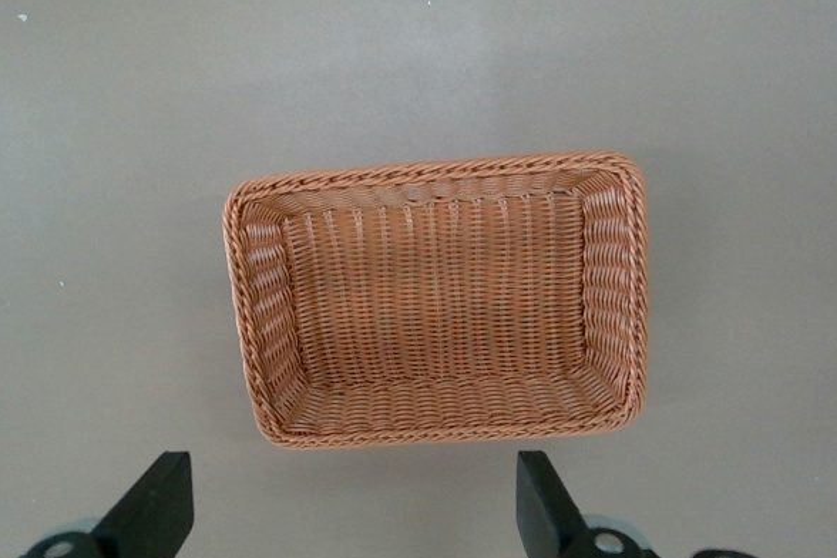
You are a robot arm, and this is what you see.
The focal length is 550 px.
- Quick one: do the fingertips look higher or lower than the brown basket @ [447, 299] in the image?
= lower
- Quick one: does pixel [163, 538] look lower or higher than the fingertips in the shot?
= lower
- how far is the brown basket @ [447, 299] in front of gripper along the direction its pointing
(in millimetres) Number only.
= 345
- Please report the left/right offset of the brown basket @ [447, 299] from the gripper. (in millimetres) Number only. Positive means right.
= 63
